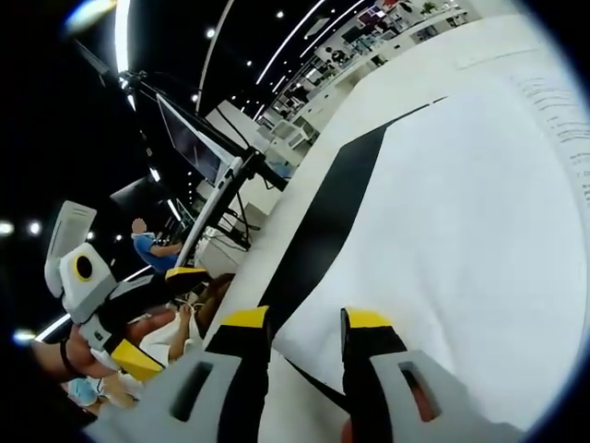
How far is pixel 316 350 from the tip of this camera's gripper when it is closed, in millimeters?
28

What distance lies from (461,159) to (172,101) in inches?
19.08

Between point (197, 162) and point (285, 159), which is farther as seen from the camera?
point (285, 159)

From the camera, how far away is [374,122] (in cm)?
28.5

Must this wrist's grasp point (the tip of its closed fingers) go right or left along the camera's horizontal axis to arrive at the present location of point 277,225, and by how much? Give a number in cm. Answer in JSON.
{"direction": "left", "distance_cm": 5.0}

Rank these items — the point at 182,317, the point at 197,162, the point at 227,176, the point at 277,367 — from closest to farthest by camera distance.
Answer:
the point at 277,367, the point at 227,176, the point at 197,162, the point at 182,317

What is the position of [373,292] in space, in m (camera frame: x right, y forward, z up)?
(0.046, 0.114, -0.042)

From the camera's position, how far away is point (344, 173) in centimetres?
26.3

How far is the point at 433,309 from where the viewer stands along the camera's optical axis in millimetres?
74

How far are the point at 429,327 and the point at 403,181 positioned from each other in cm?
12.3

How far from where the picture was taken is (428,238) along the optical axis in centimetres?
10.2

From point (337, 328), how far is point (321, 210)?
0.521 feet

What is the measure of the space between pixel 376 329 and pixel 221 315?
33.0 cm

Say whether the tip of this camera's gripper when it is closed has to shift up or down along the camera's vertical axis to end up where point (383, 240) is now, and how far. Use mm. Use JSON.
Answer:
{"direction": "up", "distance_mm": 51}

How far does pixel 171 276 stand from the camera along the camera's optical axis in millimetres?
160

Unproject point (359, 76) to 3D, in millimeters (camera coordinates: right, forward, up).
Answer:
(847, 2183, 2231)

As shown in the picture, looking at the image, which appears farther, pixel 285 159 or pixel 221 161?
pixel 285 159

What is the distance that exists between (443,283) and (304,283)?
130mm

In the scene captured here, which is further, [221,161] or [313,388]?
[221,161]

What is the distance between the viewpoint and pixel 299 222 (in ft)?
0.933

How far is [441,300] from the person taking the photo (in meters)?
0.074

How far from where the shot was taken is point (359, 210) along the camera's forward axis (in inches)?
7.17

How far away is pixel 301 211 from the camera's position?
0.995 feet

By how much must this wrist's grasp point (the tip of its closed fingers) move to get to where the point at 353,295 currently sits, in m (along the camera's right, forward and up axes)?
(0.032, 0.001, 0.013)

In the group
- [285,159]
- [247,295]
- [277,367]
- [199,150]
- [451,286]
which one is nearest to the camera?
[451,286]

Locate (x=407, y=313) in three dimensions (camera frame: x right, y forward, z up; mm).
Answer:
(56, 85, -46)

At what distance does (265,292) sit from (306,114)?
9.045 feet
